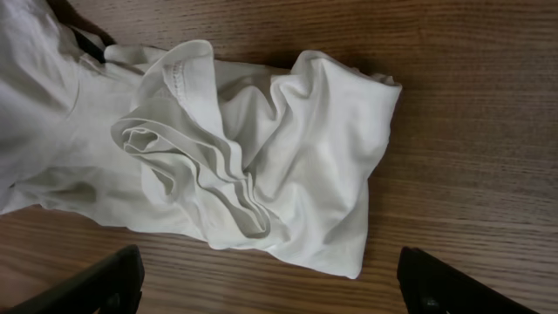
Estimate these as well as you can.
forward fingertip travel left to the white fabric at (235, 168) (inches) ... 3.6
lateral gap from the fingertips to the white fabric at (235, 168) (inches; use signs: + is left) ... 1.1
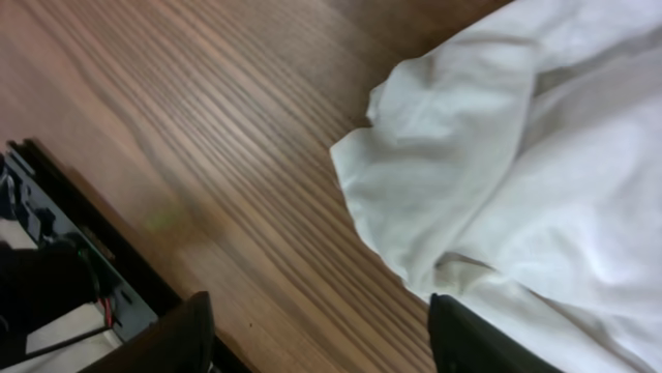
forward fingertip travel left to the cloth at (500, 172) (inches) ... 2.1
lateral gap from the fingertips to the cloth at (500, 172) (inches; count left as positive) ... -2.7
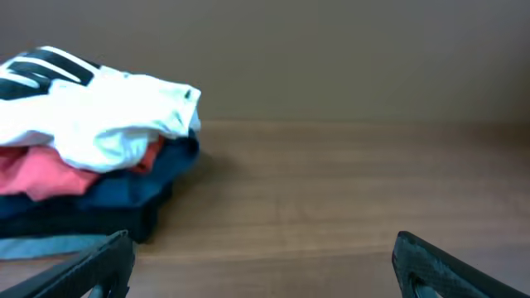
forward fingertip travel left to the fabric at (19, 248) (inches) ... 5.0
lateral gap from the fingertips to the cloth at (122, 108) (inches; use signs: + is left) ... 5.9
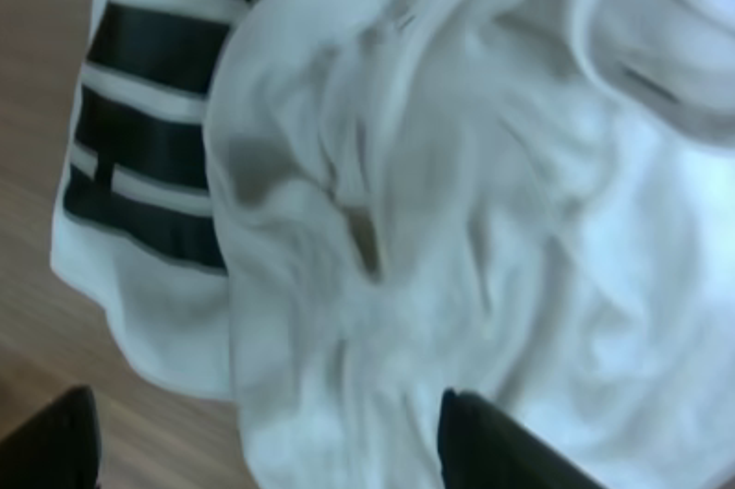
forward fingertip travel left to the fabric at (540, 109) (inches) ... 2.5
lateral gap from the fingertips to the fabric at (540, 109) (inches; count left as positive) ... -2.3
